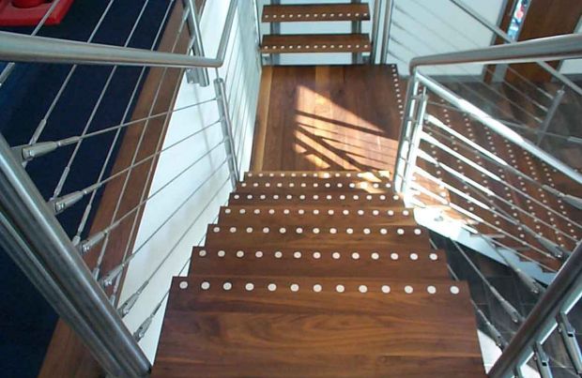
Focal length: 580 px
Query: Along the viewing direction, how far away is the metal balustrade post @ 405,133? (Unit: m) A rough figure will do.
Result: 3.65 meters
